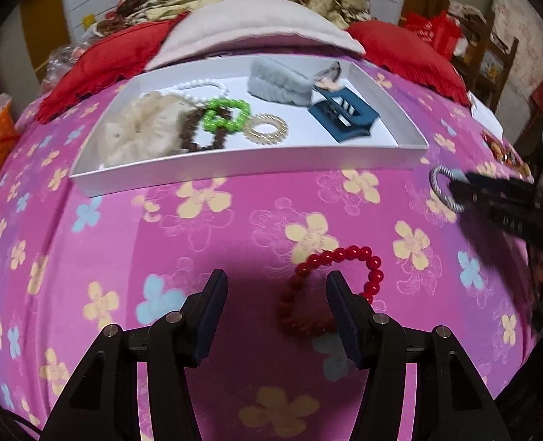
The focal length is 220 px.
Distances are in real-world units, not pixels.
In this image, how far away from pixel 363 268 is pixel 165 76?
34.6cm

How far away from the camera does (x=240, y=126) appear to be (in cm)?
19.9

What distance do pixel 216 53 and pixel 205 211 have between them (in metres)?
0.369

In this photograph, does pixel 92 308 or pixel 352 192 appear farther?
pixel 352 192

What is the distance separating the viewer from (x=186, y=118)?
0.191 meters

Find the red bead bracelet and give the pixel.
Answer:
[326, 258]

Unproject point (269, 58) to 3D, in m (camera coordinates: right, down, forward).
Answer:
(-0.004, -0.187, 0.210)

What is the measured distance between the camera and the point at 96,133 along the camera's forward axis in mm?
175

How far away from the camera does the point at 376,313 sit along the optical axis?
76 mm

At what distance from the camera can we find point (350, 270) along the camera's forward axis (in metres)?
0.140

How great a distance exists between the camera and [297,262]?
14.3 centimetres

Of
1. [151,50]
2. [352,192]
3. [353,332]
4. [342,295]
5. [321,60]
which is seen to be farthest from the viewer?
[151,50]

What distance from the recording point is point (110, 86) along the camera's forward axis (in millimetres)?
302

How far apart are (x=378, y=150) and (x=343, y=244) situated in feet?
0.275

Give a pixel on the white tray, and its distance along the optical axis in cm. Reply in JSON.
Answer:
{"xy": [242, 163], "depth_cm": 16.3}

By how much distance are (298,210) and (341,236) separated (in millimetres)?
36

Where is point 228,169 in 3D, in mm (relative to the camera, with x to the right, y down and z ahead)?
(-34, -40, 168)

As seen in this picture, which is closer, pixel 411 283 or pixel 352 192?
pixel 411 283

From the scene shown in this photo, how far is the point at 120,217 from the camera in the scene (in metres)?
0.155
